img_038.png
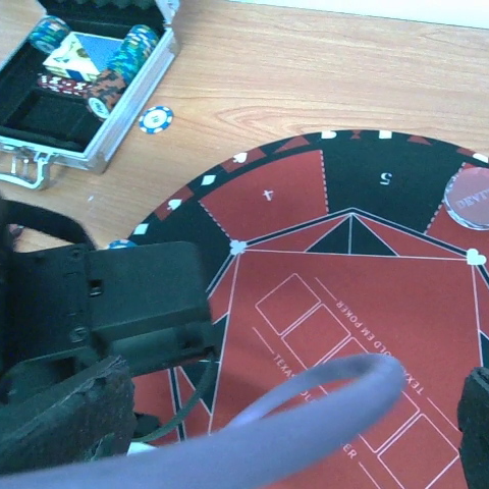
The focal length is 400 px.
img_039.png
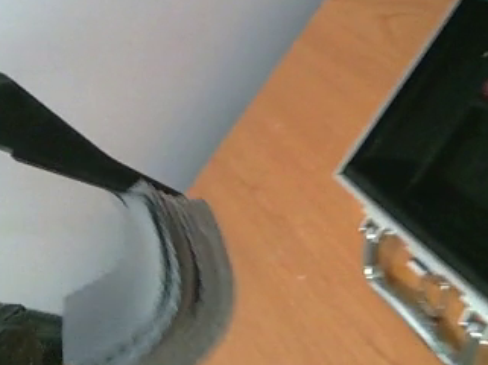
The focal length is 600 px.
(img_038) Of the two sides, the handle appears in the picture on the left.
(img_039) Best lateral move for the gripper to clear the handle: left.
